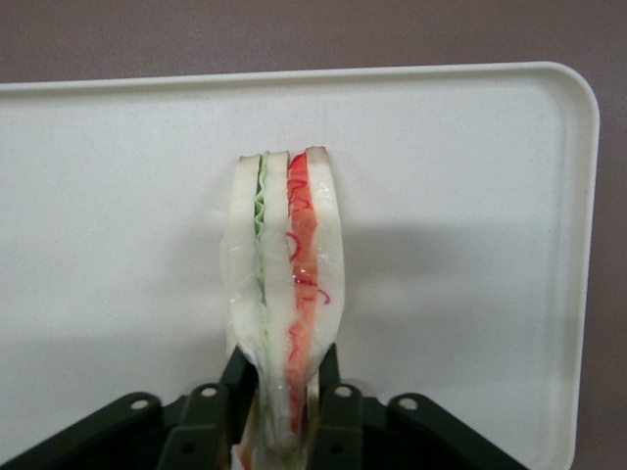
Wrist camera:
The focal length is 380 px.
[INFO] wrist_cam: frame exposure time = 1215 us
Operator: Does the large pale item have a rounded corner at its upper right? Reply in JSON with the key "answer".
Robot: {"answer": "yes"}
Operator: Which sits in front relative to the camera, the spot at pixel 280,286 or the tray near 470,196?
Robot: spot at pixel 280,286
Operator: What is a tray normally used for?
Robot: A tray is normally used for carrying or holding food and other items.
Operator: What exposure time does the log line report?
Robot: The log line reports an exposure time of 1215 us.
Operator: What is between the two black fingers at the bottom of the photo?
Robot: A wrapped sandwich is between the two black fingers.
